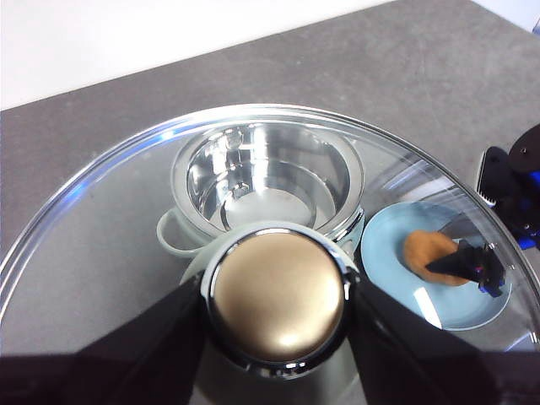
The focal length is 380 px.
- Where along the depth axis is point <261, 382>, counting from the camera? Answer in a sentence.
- From where the picture was taken, point <261, 382> is about 9 cm away.
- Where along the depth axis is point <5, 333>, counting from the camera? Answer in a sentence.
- From where the picture was taken, point <5, 333> is about 47 cm away.
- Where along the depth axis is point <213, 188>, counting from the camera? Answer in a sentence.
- From where the picture was taken, point <213, 188> is about 51 cm away.
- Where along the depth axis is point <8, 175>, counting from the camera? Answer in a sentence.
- From where the picture was taken, point <8, 175> is about 64 cm away.
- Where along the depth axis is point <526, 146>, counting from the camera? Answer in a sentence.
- From where the picture was taken, point <526, 146> is about 34 cm away.
